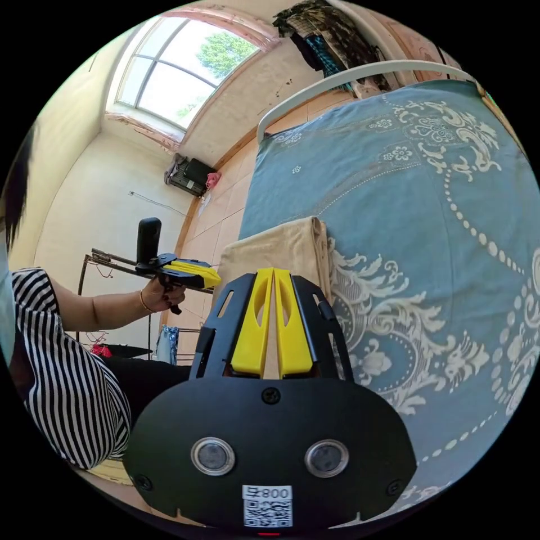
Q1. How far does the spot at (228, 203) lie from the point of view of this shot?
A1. 213.4 cm

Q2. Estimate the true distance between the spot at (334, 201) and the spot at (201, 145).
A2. 376.9 cm

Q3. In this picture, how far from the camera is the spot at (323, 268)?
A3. 22.6 cm

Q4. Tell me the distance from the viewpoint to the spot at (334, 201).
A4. 25.5 cm

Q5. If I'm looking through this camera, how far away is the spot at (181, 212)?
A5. 315.6 cm

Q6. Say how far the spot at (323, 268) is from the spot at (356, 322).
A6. 9.1 cm

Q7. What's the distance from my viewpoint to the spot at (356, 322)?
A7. 19.4 cm

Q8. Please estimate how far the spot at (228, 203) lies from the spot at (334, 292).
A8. 231.5 cm

